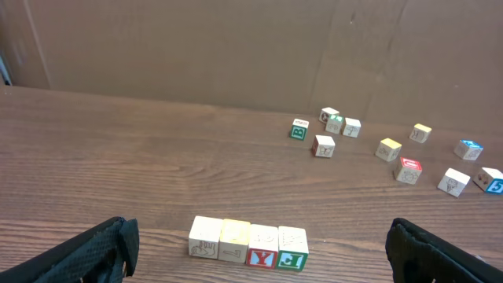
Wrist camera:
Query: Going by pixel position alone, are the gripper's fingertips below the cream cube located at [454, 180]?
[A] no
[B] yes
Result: [B] yes
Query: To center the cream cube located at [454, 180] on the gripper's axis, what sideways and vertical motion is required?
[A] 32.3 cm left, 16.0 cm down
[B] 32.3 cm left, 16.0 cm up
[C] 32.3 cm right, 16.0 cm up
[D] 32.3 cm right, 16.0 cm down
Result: [D] 32.3 cm right, 16.0 cm down
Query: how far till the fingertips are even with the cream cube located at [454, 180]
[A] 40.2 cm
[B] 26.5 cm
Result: [B] 26.5 cm
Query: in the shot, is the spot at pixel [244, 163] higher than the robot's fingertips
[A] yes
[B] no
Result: [A] yes
